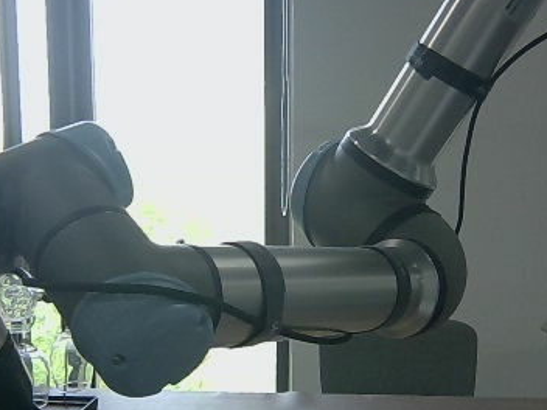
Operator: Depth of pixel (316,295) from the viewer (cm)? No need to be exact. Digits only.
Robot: 56
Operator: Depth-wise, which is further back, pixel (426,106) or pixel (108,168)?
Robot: pixel (426,106)
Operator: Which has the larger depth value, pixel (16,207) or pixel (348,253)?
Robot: pixel (348,253)
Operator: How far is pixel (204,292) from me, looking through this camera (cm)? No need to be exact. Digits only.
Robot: 50
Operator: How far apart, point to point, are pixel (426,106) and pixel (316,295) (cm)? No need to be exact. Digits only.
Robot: 20
